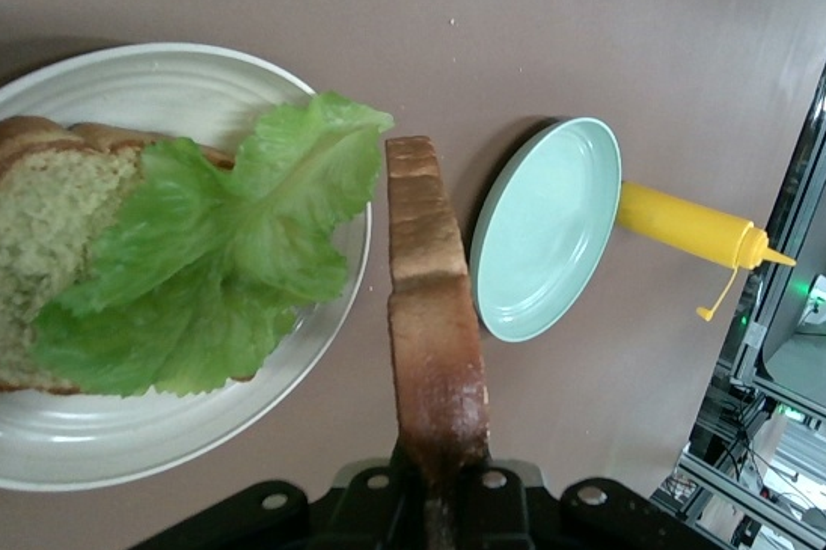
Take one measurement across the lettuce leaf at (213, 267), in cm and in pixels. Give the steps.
Physical span ~ 15.2 cm
Edges: (132, 394), (324, 94)
Span in the image = sqrt((324 - 132)**2 + (394 - 94)**2) = 356 px
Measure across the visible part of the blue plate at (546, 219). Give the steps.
Physical span ~ 19.9 cm
Edges: (491, 331), (596, 121)
Span in the image = sqrt((596 - 491)**2 + (331 - 121)**2) = 235 px
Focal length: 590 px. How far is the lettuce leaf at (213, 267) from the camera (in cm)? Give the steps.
Distance = focal length * physical span / span in the image = 590 * 15.2 / 356 = 25.2 cm
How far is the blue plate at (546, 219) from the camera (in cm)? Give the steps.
Distance = focal length * physical span / span in the image = 590 * 19.9 / 235 = 50.0 cm
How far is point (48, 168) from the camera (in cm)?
20.5
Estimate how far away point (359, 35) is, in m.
0.314
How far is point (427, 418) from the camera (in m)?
0.116
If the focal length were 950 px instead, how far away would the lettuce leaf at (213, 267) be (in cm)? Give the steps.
Distance = focal length * physical span / span in the image = 950 * 15.2 / 356 = 40.6 cm
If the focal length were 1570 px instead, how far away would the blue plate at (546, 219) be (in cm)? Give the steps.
Distance = focal length * physical span / span in the image = 1570 * 19.9 / 235 = 132.9 cm
